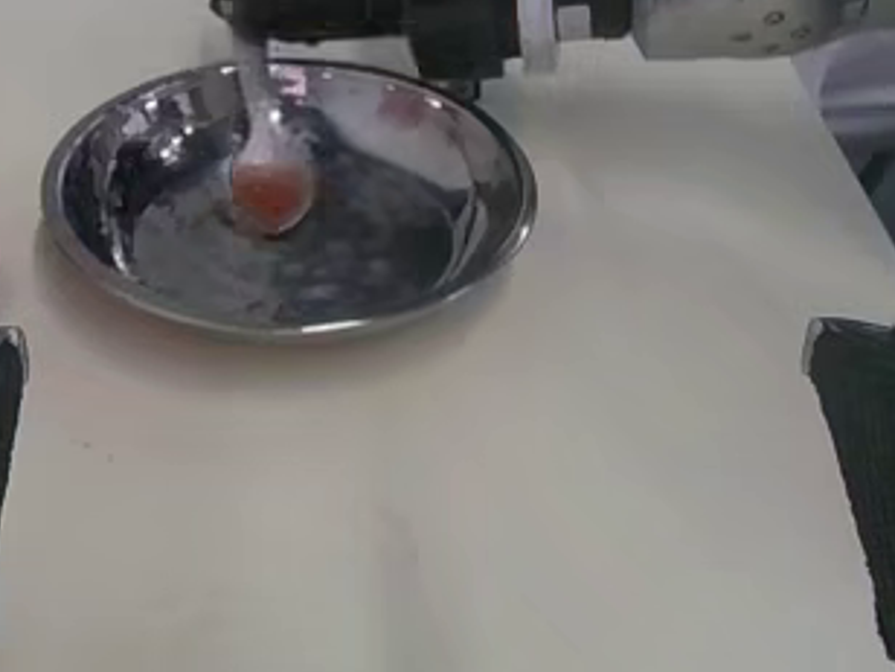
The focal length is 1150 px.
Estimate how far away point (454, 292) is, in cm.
29.1
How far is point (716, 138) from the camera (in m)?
0.396
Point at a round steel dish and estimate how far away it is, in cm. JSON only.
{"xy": [425, 202], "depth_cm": 34.9}
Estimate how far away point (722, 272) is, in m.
0.335
